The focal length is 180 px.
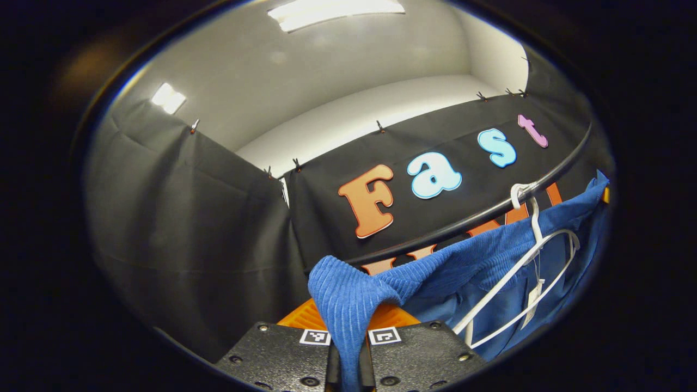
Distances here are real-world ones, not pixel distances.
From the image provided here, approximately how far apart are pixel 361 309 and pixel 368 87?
7.762 feet

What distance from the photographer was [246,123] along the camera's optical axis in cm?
172.9

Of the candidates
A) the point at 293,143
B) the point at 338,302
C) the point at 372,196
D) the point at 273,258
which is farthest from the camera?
the point at 293,143

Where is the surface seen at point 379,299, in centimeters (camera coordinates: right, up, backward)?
(1.9, -7.1, -9.0)

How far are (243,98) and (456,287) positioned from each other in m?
2.285

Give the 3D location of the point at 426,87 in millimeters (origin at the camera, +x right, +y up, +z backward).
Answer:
(871, 1397, -1427)

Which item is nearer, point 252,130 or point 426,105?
point 426,105

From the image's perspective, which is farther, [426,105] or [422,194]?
[426,105]

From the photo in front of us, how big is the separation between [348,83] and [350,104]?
1.066ft

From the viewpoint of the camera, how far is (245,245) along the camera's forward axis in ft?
1.738

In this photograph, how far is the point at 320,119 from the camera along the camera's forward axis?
1822 mm

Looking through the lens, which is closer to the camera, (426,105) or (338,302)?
(338,302)

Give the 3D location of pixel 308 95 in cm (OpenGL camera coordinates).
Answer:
(-46.8, 137.8, -169.1)

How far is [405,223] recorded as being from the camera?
672 mm

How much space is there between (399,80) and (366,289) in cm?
245.5

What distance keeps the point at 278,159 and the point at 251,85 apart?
106.3 cm

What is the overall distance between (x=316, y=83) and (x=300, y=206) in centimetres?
166.9

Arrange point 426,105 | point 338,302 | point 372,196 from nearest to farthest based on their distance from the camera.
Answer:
point 338,302
point 372,196
point 426,105

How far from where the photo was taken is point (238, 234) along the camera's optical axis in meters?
0.527

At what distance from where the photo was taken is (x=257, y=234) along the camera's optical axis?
618 mm

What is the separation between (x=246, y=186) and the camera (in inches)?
27.08

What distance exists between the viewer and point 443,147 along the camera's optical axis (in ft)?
2.358

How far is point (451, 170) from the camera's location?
0.669 meters
